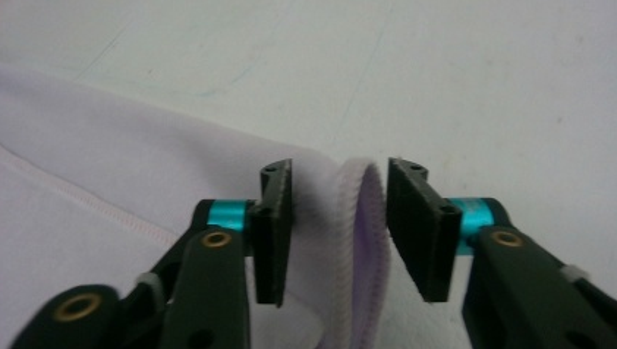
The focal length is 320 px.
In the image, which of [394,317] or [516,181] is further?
[516,181]

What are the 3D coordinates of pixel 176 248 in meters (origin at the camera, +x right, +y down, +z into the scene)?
(-0.030, 0.017, 0.072)

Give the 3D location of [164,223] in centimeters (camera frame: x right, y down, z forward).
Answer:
(-7.1, 2.4, 15.6)

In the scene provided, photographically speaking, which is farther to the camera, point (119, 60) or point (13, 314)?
point (119, 60)

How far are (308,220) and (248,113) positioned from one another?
0.103 meters

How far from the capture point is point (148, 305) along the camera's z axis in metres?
0.062

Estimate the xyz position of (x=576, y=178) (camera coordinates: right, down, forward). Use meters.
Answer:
(0.113, 0.002, 0.134)

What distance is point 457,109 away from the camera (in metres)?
0.161

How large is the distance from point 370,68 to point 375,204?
0.374ft

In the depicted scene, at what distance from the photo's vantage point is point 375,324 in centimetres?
9.9

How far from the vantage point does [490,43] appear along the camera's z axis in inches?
7.03

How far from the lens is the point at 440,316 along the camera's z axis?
0.117 m

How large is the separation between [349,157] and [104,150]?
0.144 meters

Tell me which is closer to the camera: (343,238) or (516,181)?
(343,238)

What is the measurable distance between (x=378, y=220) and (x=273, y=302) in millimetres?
39

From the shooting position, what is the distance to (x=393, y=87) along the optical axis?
0.174 metres

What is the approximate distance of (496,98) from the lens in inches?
6.29

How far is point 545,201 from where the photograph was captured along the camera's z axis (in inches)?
5.18

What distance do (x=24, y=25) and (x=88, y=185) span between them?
21.7 centimetres

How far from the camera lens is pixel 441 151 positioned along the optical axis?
0.150 meters

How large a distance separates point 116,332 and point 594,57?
0.226m

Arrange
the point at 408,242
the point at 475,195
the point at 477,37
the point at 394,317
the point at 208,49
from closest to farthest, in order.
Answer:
the point at 408,242, the point at 394,317, the point at 475,195, the point at 477,37, the point at 208,49

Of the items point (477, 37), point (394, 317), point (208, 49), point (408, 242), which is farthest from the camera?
point (208, 49)
